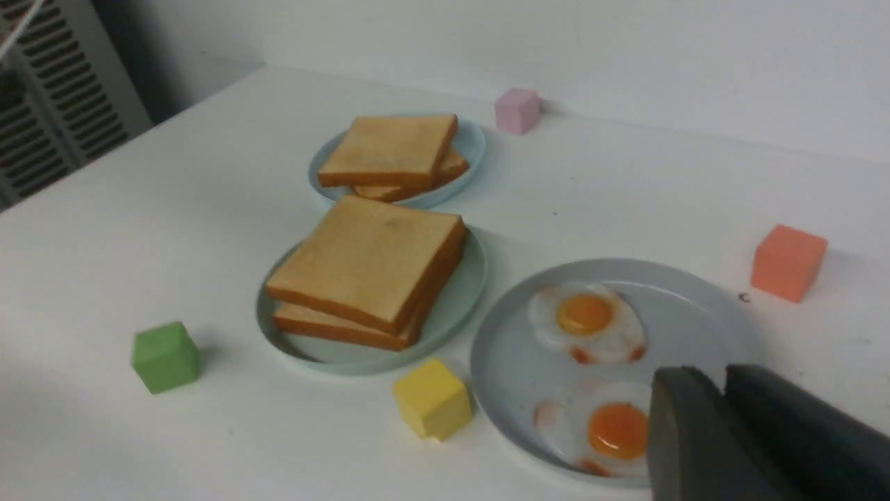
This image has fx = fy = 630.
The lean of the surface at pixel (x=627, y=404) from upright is 79 degrees.
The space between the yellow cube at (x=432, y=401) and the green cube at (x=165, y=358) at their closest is 17.2cm.
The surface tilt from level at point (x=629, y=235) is 0 degrees.
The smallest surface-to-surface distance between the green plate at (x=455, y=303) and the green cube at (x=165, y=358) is 4.8cm.
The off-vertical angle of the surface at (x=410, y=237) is 83 degrees.
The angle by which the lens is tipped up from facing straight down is 52 degrees.
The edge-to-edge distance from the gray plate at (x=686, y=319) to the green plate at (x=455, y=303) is 2.0cm.
